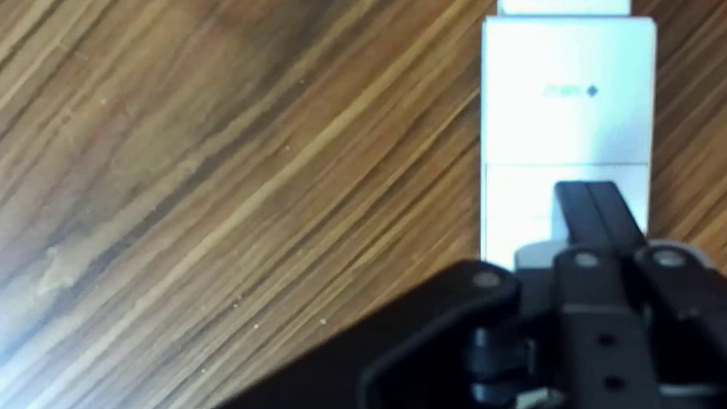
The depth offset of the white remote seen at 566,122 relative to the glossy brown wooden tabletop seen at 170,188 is -3.0 cm.
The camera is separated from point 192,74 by 19.4 cm.
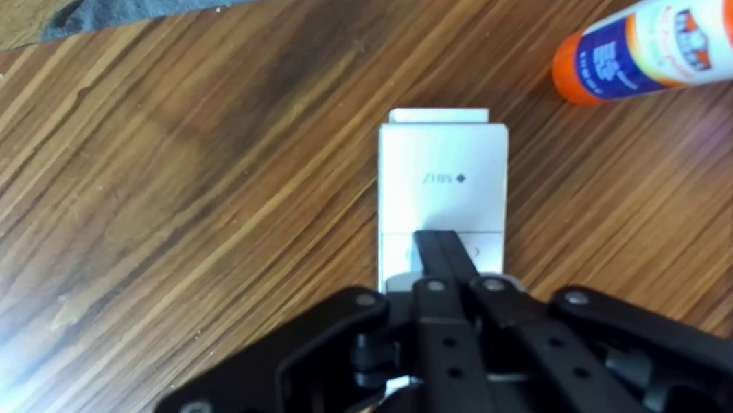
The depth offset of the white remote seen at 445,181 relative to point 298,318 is 5.8 cm.
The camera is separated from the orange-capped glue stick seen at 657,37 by 13.0 cm.
